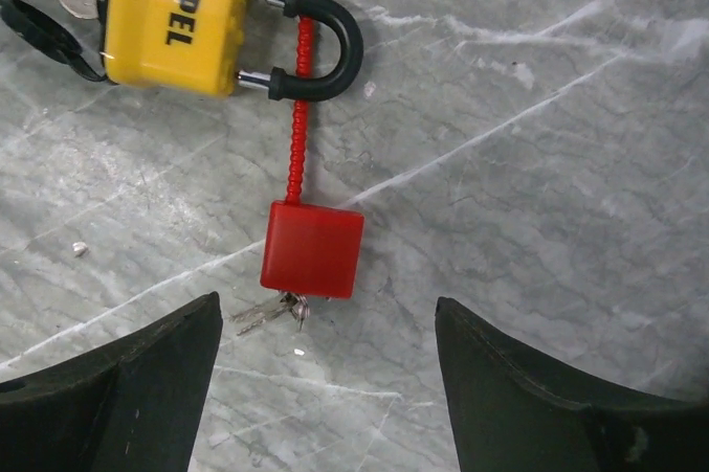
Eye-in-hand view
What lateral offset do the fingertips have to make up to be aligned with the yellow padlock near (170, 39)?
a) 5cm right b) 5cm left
b

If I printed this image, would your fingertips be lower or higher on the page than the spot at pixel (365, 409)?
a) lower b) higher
b

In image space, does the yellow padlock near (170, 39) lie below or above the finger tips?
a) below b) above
b

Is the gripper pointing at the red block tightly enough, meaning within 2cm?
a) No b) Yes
b

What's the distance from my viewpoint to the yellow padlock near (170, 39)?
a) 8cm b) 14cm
b

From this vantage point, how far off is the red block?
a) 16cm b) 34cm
a

